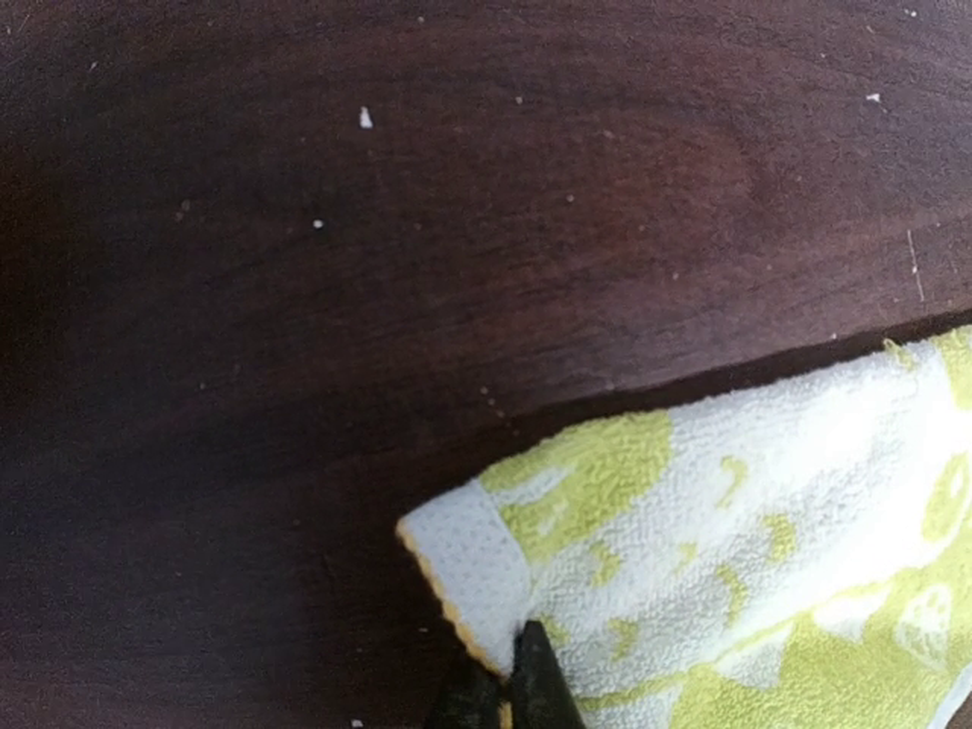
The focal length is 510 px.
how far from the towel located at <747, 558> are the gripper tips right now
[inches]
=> 2.0 in.
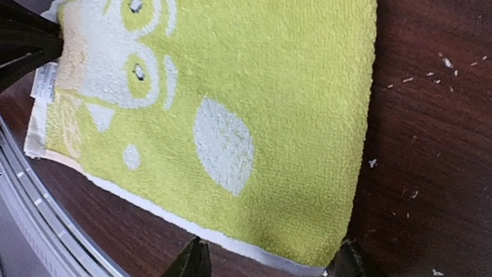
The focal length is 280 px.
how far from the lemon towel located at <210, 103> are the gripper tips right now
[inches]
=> 2.5 in.
